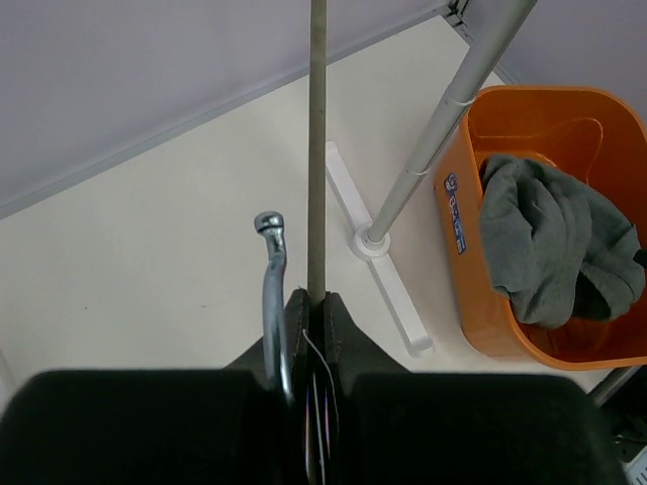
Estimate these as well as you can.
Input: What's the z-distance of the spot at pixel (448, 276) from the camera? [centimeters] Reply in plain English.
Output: The spot at pixel (448, 276) sits 62.1 cm from the camera.
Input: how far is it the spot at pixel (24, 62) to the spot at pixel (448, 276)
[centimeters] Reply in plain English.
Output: The distance separating the spot at pixel (24, 62) and the spot at pixel (448, 276) is roughly 61.5 cm.
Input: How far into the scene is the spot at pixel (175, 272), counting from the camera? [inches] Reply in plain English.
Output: The spot at pixel (175, 272) appears at a camera distance of 22.5 in.
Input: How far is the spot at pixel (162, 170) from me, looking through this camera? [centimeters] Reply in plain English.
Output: The camera sees the spot at pixel (162, 170) at a depth of 62.2 cm.
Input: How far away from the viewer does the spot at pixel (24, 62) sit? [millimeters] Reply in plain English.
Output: The spot at pixel (24, 62) sits 435 mm from the camera.
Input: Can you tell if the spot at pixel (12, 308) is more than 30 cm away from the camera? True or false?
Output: True.
